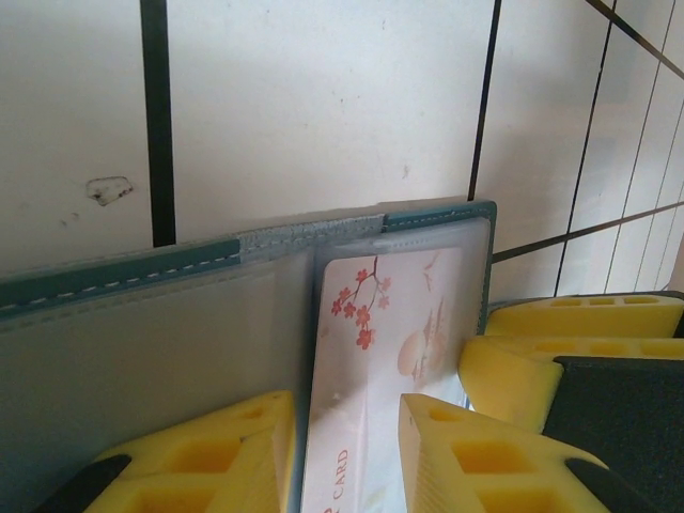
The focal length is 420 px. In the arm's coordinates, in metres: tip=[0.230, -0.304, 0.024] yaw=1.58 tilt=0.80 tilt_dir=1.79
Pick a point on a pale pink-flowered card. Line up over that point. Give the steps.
Pale pink-flowered card: at (386, 342)
Spot straight below the gripper: (325, 399)
Gap right in the image ≈ 0.021 m
Gap up in the image ≈ 0.008 m
Image right, in the arm's axes = (cos(yaw), sin(yaw)) = (cos(1.58), sin(1.58)) = (-0.009, 1.000)
Image up, in the arm's axes = (-sin(yaw), cos(yaw)) = (-1.000, -0.009)
Move = gap right × image right + gap up × image up = 0.021 × (-0.009, 1.000) + 0.008 × (-1.000, -0.009) = (-0.008, 0.021) m
New position = tip + move = (0.230, -0.304) + (-0.008, 0.021) = (0.222, -0.283) m
Length of the move = √((-0.008)² + 0.021²) = 0.022 m
Lined up already (within 0.02 m)? 0.022 ≥ 0.02, so no
